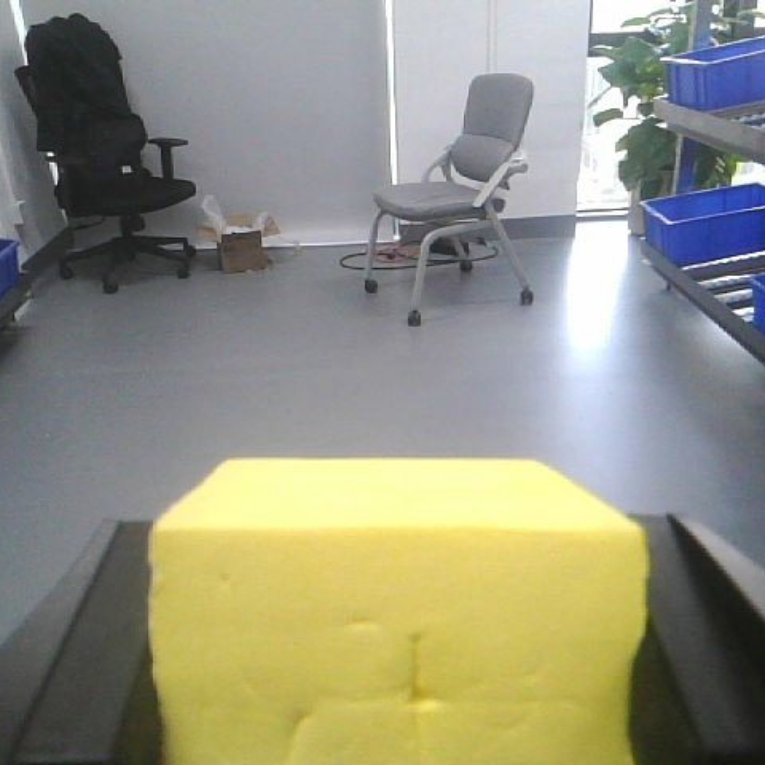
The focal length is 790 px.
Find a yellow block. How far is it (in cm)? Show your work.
Location: (357, 612)
Endpoints: (150, 612), (644, 612)
Apparent span = 644 - 150 = 494 px
Actual span ≈ 5.2 cm
Distance = focal length * actual span / apparent span = 790 * 5.2 / 494 = 8.3 cm
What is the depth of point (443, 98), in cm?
371.9
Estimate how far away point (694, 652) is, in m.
0.084
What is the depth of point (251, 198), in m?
3.903
